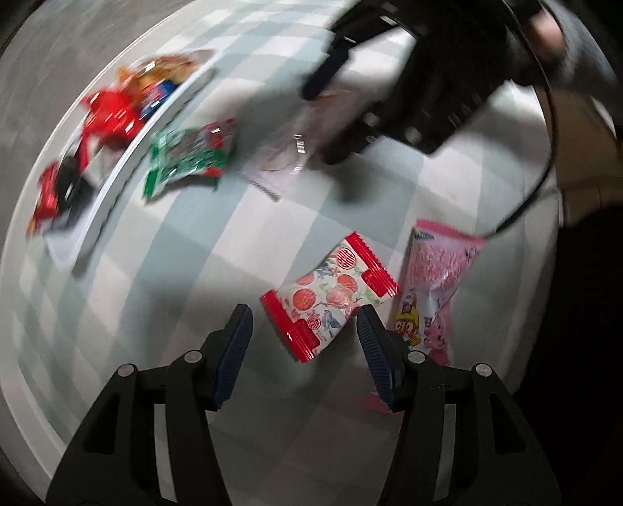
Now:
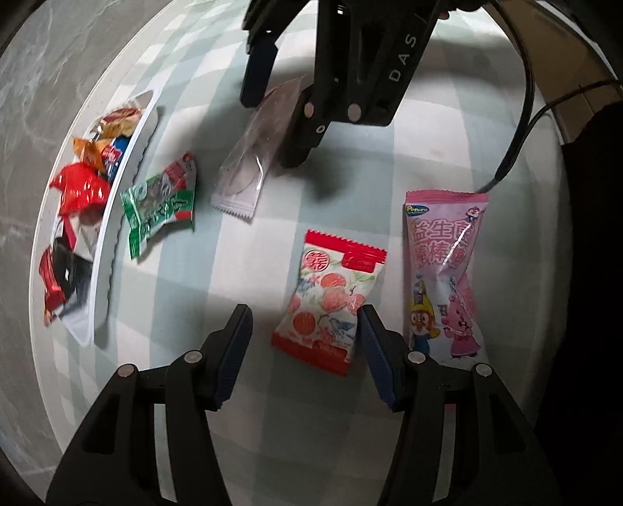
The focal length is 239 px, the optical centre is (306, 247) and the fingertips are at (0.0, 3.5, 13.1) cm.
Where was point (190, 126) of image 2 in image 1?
[240, 96]
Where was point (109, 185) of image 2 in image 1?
[141, 121]
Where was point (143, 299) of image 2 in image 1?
[140, 239]
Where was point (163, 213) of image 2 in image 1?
[191, 164]
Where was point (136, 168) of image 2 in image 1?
[172, 116]
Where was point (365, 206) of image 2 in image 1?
[380, 219]
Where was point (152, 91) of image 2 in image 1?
[213, 51]
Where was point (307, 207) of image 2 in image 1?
[330, 204]
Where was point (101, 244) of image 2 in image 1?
[115, 174]
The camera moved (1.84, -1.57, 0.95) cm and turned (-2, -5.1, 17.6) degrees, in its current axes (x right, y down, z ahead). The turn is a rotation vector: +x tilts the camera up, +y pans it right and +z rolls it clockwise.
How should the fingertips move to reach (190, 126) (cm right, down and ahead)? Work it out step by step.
Match in image 1: (240, 96)
Lens distortion: noticeable, but triangulation still works here
With the camera's turn undone = (240, 96) rotated by (2, 5.1, -17.6) degrees = (218, 113)
Shift in x = 218 − 190 = 28 px
Pixels from centre = 218 − 306 = -88 px
Depth = (focal length × move right − pixels from centre × move ahead) ÷ shift = (239 × 1.84 − (-88) × 0.95) ÷ 28 = (439.76 − (-83.6)) ÷ 28 = 523.36 ÷ 28 = 18.7 cm
Right of the camera ≈ -11.0 cm
Down from the camera ≈ -11.5 cm
From the fingertips = (right, down, depth) − fingertips = (-11.0, -11.5, 18.7) − (0.0, 3.5, 13.1) = (-11.0, -15.0, 5.6) cm
Would closing now pinch that exact spot? no
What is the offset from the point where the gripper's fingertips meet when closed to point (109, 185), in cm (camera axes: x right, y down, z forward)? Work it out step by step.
Match in image 1: (141, 121)
Lens distortion: too large to triangulate
Estimated depth ≈ 16.4 cm
Right of the camera ≈ -18.8 cm
Down from the camera ≈ -6.0 cm
From the fingertips = (right, down, depth) − fingertips = (-18.8, -6.0, 16.4) − (0.0, 3.5, 13.1) = (-18.8, -9.5, 3.3) cm
Would closing now pinch that exact spot? no
